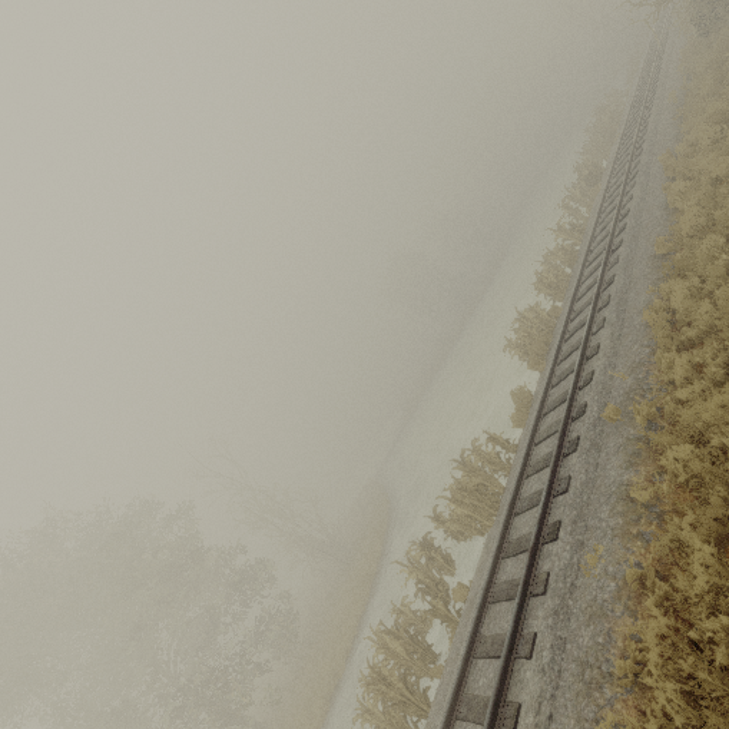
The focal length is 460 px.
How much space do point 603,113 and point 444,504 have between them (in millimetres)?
27093

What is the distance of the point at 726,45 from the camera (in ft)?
51.0

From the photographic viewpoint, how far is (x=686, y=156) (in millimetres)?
13499

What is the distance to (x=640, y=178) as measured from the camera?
1586 centimetres

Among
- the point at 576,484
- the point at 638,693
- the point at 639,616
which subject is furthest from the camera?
the point at 576,484

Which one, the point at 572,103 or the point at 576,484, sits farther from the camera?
the point at 572,103

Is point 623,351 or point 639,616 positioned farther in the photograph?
point 623,351

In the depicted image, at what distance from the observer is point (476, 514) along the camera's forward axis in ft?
43.3

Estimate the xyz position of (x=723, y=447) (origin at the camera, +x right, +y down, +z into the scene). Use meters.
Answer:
(5.18, 1.18, 6.41)

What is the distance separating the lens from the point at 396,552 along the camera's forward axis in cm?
2346

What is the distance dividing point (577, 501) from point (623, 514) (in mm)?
1187

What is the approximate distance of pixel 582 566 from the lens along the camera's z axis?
7407 millimetres

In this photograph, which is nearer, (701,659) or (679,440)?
(701,659)

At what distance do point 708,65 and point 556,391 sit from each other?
618 inches

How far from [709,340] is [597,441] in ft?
9.01

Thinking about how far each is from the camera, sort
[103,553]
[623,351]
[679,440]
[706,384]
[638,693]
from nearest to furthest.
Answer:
[638,693]
[679,440]
[706,384]
[623,351]
[103,553]

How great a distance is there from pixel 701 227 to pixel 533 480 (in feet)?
23.6

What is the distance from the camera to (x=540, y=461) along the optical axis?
35.2ft

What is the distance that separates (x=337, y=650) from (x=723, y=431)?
802 inches

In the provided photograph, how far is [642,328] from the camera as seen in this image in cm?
996

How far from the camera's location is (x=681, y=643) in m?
5.45
